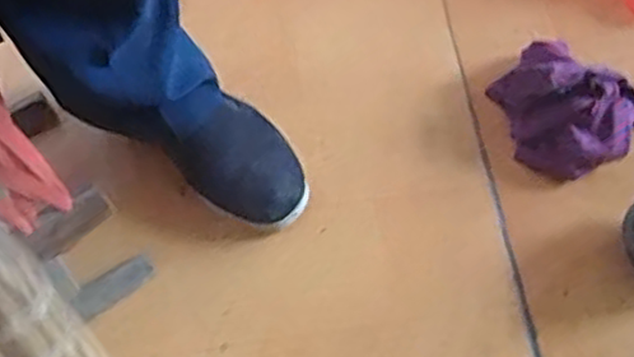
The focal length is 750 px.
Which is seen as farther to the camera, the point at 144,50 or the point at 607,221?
the point at 607,221

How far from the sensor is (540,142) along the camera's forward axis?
0.755m

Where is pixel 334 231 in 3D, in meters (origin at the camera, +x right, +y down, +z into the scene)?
(0.018, 0.051, 0.746)

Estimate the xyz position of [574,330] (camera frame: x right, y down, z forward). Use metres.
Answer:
(0.238, 0.140, 0.686)

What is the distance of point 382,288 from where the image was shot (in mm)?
717

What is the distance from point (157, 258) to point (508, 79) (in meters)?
0.399

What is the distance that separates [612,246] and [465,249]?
5.69 inches

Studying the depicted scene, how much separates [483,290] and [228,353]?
0.241 m

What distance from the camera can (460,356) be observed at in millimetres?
684

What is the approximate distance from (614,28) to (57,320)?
710 millimetres

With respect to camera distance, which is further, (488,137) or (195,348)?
(488,137)

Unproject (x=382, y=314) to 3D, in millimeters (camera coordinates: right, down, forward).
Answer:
(62, 125, 706)

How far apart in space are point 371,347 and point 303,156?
205 millimetres

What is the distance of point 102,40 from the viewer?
2.013 feet

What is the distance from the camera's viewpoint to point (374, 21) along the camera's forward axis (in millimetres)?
870

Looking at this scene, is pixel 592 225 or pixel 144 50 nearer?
pixel 144 50

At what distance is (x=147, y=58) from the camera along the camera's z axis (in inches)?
25.45

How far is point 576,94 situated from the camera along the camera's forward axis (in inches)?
28.60

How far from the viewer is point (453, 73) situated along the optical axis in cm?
82.3

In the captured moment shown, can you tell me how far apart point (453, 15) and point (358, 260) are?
32.1 cm

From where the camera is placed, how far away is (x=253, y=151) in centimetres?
72.9
